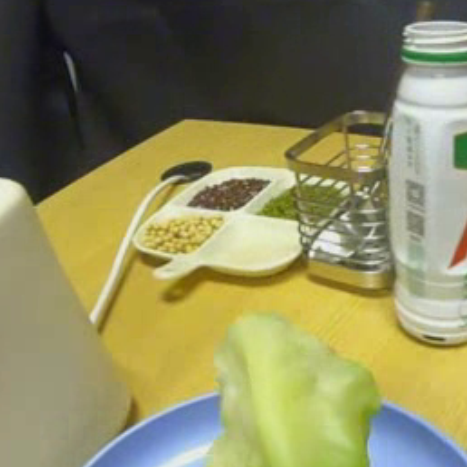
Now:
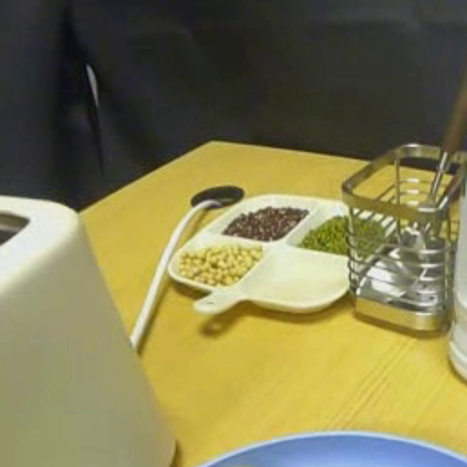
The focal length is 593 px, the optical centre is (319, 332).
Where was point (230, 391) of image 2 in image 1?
[187, 352]
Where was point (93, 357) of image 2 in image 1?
[36, 314]
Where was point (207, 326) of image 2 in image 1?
[168, 292]
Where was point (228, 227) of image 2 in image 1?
[193, 199]
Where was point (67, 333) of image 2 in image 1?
[13, 294]
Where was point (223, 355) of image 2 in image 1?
[182, 318]
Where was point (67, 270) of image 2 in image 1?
[10, 236]
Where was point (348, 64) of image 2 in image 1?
[310, 39]
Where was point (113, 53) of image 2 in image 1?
[87, 39]
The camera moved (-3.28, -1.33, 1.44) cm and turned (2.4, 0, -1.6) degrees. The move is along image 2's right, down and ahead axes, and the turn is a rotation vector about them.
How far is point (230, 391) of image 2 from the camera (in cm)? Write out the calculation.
Match in image 1: (187, 352)
Lens distortion: too large to triangulate
Estimated depth ≈ 36.7 cm
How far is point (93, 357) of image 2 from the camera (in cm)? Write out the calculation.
Match in image 1: (36, 314)
Lens distortion: too large to triangulate
Estimated depth ≈ 23.5 cm
